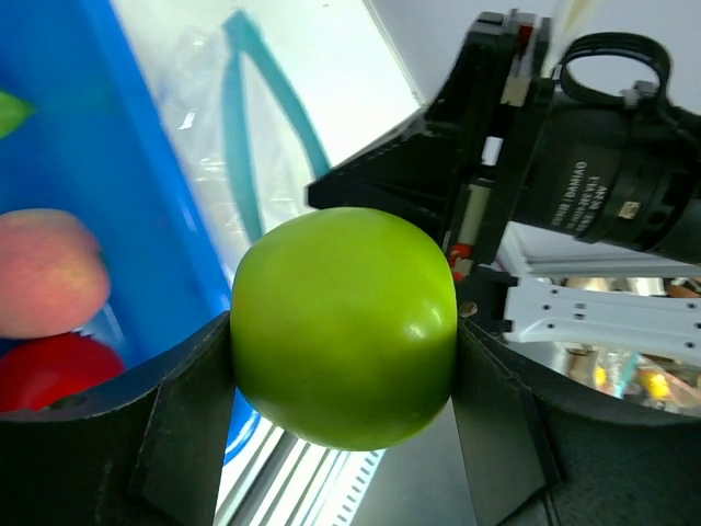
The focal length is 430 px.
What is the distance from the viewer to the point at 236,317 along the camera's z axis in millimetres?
123

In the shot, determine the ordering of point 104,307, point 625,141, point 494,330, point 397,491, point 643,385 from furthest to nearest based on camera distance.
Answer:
1. point 643,385
2. point 397,491
3. point 494,330
4. point 104,307
5. point 625,141

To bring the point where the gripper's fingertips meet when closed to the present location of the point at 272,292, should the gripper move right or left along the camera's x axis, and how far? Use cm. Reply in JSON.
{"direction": "left", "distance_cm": 2.0}

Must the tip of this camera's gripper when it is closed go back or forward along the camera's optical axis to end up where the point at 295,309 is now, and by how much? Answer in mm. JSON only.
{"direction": "back", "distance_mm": 36}

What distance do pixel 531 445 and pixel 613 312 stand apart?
1.288 ft

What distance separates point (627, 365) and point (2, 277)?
1261 mm

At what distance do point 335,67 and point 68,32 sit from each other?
321 mm

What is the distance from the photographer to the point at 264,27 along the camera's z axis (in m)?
0.423

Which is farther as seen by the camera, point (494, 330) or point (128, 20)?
point (494, 330)

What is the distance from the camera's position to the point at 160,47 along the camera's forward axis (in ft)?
1.153

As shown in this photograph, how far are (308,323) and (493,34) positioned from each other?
0.118 meters

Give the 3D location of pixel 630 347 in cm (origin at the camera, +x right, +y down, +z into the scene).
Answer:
(25.6, 7.5, 39.0)

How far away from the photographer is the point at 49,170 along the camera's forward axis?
288 mm

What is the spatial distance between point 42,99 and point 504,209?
0.920ft

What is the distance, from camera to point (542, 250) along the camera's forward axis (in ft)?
2.624

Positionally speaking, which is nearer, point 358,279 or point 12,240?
point 358,279

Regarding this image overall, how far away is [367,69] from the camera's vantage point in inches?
20.77

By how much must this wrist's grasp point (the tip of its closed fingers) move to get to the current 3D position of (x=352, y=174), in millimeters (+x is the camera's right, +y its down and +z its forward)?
(2, -65, 62)

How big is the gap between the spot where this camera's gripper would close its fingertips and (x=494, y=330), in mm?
328

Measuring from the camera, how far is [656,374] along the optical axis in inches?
42.45

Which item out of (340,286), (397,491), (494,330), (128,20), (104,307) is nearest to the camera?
(340,286)

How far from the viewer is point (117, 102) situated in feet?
0.718

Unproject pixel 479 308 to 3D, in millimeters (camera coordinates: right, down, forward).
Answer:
(132, 43, 445)

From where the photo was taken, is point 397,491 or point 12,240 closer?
point 12,240

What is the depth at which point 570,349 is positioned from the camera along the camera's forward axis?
95.9 cm

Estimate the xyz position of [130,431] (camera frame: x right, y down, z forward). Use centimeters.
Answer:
(-3.4, 2.5, 6.5)
